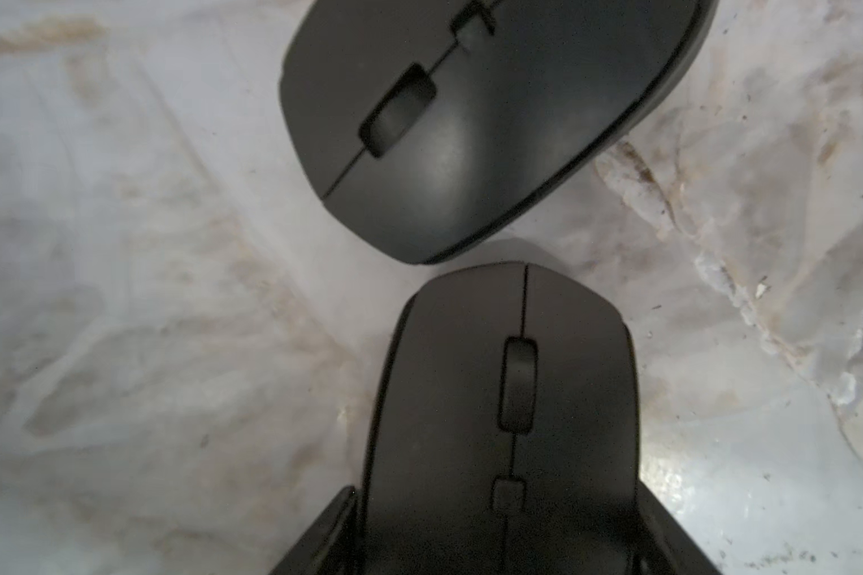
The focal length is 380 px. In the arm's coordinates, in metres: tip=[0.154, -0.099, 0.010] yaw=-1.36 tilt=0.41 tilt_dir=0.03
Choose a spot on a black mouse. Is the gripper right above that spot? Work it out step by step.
Black mouse: pixel (511, 405)
Where the gripper would land: (484, 504)
Error right in the picture ≈ 0.004 m
Error up in the picture ≈ 0.031 m
Picture right, in the arm's axes = (cos(yaw), sin(yaw)) = (cos(-1.36), sin(-1.36)) = (0.209, -0.978)
Picture up, in the arm's axes = (-sin(yaw), cos(yaw)) = (0.978, 0.209)
Move = error right * picture right + error up * picture up = 0.004 * (0.209, -0.978) + 0.031 * (0.978, 0.209) = (0.031, 0.003) m
Goal = tip + move = (0.154, -0.099) + (0.031, 0.003) = (0.185, -0.096) m
Distance to move = sqrt(0.031^2 + 0.003^2) = 0.031 m
Lined up (within 0.02 m)? 0.031 >= 0.02, so no
